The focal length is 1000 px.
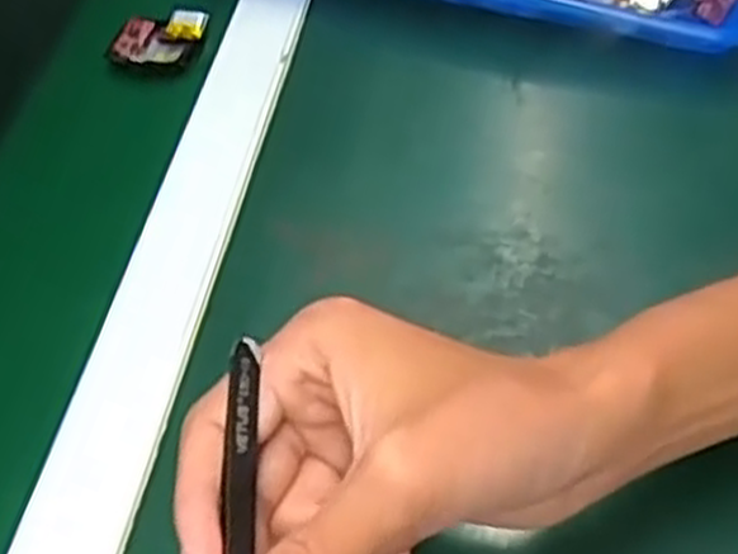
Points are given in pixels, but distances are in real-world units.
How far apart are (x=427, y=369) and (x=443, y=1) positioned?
326mm

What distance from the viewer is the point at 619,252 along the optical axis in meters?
0.455

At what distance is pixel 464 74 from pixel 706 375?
0.918 feet

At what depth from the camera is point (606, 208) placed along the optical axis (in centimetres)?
47.0

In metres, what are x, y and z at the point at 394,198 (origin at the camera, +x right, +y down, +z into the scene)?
(0.013, -0.039, 0.488)

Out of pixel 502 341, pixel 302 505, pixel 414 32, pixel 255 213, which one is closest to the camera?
pixel 302 505

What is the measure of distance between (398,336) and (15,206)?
343 millimetres

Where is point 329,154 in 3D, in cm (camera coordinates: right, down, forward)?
(-2.0, -6.3, 51.0)

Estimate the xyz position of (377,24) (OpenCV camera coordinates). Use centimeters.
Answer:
(0.5, -14.9, 58.6)

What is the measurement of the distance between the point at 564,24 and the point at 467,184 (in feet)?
0.407

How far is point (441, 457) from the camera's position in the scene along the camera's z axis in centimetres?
27.2

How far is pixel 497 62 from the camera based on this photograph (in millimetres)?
557

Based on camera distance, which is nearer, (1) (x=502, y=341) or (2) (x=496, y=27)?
(1) (x=502, y=341)

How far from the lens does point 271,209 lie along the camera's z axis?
1.562ft

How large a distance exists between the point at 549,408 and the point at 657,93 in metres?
0.284

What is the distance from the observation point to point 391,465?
0.882ft

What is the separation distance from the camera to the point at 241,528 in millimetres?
288

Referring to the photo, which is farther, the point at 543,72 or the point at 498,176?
the point at 543,72

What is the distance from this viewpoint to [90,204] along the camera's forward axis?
57.3 cm

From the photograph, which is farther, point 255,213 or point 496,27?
point 496,27

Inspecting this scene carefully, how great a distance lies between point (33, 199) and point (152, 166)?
0.227 feet

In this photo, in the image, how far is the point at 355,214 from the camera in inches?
18.86

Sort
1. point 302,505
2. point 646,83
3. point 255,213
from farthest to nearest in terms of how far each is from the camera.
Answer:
1. point 646,83
2. point 255,213
3. point 302,505
